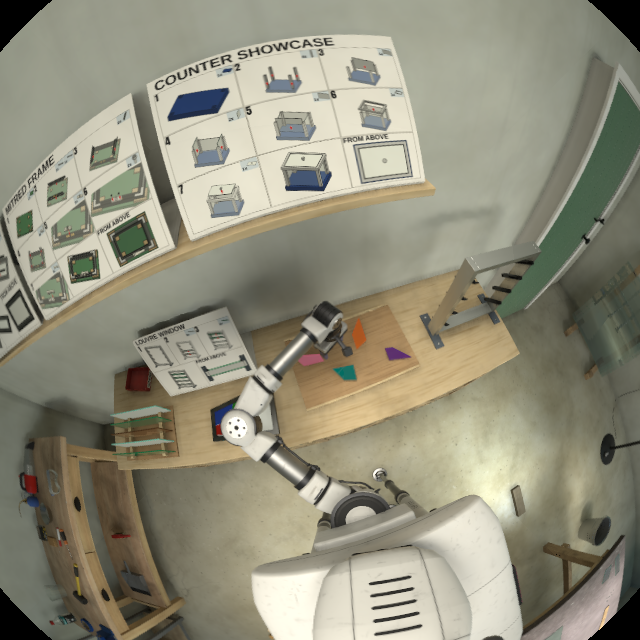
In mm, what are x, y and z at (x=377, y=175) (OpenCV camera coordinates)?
(96, -241, 364)

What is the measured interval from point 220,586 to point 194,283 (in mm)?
2174

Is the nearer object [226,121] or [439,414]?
[226,121]

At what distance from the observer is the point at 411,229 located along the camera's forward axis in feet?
2.537

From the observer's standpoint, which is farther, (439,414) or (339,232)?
(439,414)

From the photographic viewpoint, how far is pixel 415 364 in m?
0.887

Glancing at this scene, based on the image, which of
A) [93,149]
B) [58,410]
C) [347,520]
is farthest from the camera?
[58,410]

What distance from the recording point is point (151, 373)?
965 mm

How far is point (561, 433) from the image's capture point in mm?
1267

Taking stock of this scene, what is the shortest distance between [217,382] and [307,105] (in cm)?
94.0

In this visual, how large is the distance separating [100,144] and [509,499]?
257.0 centimetres

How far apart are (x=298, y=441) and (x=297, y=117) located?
89.4 centimetres

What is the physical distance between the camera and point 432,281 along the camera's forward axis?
1.063m

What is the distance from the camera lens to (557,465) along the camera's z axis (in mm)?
1150

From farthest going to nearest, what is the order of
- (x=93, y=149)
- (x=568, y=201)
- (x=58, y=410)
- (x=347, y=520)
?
(x=58, y=410)
(x=568, y=201)
(x=347, y=520)
(x=93, y=149)

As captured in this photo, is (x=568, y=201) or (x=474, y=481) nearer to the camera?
(x=568, y=201)

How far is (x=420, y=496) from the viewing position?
1300mm

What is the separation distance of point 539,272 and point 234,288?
1810mm

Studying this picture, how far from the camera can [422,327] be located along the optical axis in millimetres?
963

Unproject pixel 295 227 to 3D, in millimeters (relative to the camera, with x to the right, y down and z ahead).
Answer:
(-66, -251, 649)

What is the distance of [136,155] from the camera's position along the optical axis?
0.264m

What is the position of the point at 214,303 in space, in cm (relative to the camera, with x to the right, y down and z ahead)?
(-36.4, -5.7, 81.5)

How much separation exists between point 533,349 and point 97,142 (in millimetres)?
2744
